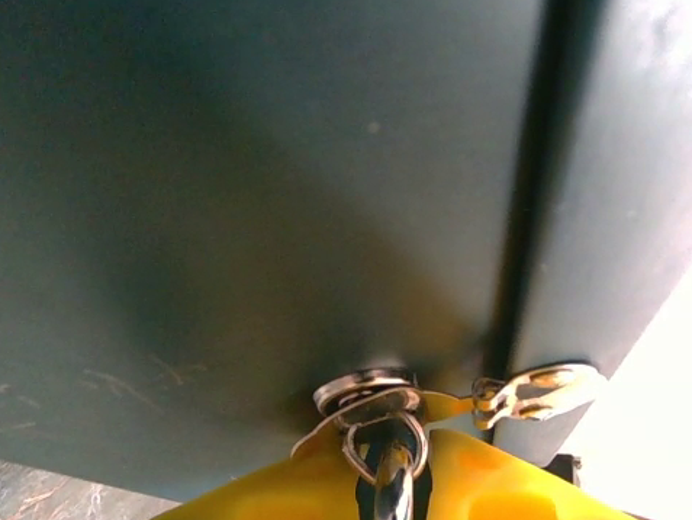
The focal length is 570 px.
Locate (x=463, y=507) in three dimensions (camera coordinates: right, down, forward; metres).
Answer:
(0.014, 0.030, 0.068)

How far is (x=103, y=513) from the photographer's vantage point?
0.184 meters

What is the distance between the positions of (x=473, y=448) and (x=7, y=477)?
123 mm

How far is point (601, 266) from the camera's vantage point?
2.36 inches

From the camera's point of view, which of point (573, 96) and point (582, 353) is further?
point (582, 353)

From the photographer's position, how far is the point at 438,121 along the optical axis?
4.6cm

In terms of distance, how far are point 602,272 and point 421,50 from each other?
0.113 ft

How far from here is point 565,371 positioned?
2.97 inches

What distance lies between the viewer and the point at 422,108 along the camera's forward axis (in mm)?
45

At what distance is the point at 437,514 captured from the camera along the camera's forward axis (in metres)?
0.066

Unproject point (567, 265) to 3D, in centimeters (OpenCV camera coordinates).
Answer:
(2.4, 0.1, 6.0)

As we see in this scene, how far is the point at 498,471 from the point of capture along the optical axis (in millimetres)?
77

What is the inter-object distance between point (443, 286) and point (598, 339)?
0.080ft

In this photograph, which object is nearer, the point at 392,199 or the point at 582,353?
the point at 392,199

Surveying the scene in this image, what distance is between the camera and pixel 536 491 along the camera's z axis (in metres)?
0.070
